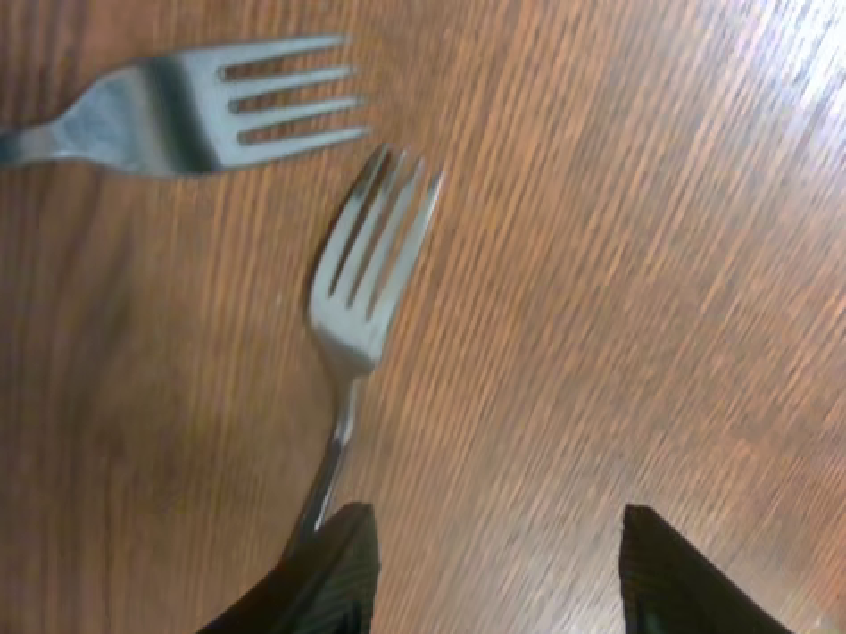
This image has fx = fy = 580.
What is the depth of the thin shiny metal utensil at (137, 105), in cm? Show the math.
True size: about 2.3 cm
Endpoints: (131, 64), (149, 173)
Size in pixels = sqrt((149 - 131)^2 + (173 - 64)^2) = 110 px
Depth = focal length * true size / size in pixels = 580 * 2.3 / 110 = 12.1 cm
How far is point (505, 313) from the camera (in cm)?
15.4
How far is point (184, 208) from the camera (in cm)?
13.9
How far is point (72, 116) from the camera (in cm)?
12.9
